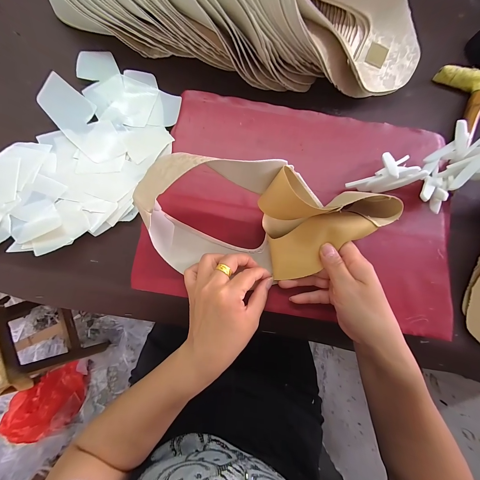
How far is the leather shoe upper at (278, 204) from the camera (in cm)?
24.7
